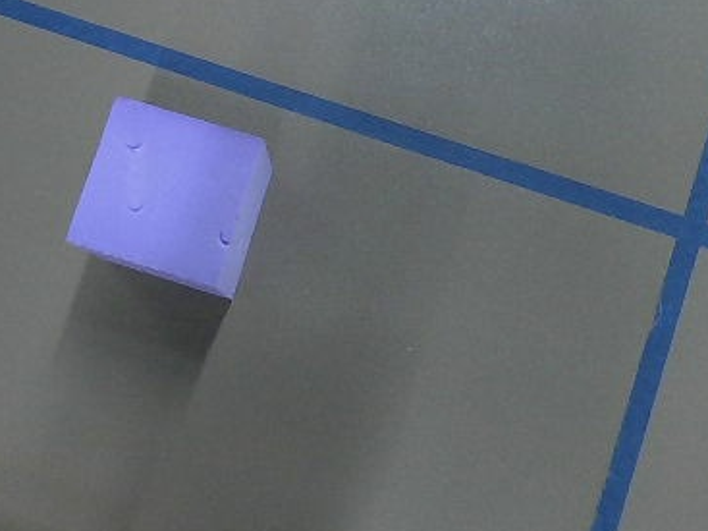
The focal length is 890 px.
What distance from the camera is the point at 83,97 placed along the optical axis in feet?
1.297

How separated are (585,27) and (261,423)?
228mm

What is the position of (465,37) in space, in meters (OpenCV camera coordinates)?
(0.051, -0.103, 0.405)

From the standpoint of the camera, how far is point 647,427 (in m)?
0.390

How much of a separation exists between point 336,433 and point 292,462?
2.2 centimetres

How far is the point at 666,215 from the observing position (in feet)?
1.311

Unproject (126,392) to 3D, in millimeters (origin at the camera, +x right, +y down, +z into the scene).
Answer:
(-99, 55, 383)

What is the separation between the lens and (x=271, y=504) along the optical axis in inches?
15.01

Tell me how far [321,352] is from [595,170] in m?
0.144

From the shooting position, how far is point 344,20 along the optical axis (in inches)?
15.88

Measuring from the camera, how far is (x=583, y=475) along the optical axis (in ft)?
1.271

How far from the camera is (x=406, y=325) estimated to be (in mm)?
391

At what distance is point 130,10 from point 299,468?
0.722 ft

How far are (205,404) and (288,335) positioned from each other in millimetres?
46

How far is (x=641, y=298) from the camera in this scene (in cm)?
39.6

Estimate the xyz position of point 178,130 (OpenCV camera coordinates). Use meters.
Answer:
(-0.067, -0.052, 0.335)

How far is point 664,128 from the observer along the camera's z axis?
0.404m

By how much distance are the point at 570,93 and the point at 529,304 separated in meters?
0.096

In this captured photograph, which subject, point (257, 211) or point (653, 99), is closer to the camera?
point (257, 211)
